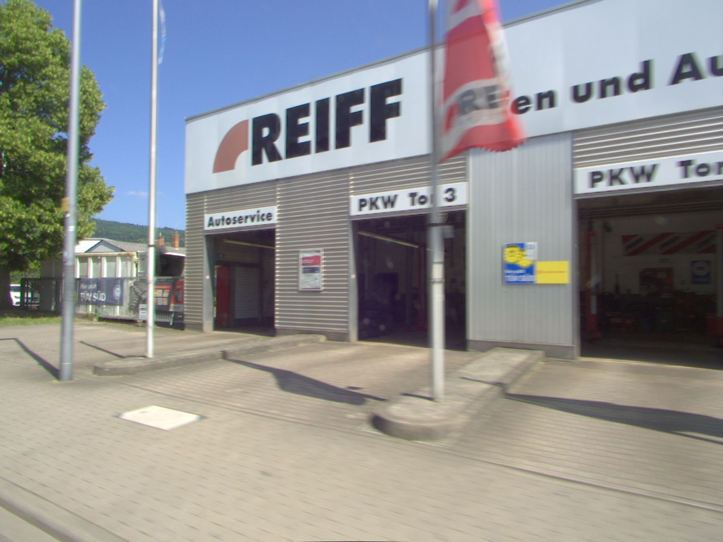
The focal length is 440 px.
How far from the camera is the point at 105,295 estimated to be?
1696 cm

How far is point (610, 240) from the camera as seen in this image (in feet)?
54.0

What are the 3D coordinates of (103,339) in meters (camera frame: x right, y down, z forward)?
(-6.82, 1.74, 11.55)

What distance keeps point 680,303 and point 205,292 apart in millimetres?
15518

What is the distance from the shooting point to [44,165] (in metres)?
15.3

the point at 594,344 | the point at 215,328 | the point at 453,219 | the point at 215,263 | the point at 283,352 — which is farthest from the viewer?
the point at 453,219

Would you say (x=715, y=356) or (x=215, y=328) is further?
(x=215, y=328)

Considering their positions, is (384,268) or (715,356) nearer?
(715,356)

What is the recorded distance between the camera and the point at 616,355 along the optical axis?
941 cm

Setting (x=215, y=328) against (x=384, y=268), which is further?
(x=384, y=268)

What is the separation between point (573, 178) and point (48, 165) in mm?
16546

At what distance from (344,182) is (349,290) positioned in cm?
268

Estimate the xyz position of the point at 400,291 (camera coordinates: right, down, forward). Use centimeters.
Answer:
(180, 91, 2062)

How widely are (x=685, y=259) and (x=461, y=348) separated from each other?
10.1 m

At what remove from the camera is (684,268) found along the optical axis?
1534 cm

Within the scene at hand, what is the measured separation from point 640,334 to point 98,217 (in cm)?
2202

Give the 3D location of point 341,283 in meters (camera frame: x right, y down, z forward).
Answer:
(-0.52, 0.31, 11.27)

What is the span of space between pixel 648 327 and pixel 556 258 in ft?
30.5

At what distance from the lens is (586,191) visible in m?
8.56

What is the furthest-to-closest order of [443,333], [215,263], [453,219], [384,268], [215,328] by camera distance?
[384,268]
[453,219]
[215,328]
[215,263]
[443,333]

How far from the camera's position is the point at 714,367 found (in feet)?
26.4

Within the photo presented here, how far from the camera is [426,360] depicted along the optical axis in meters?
8.48

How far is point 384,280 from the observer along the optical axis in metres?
22.7
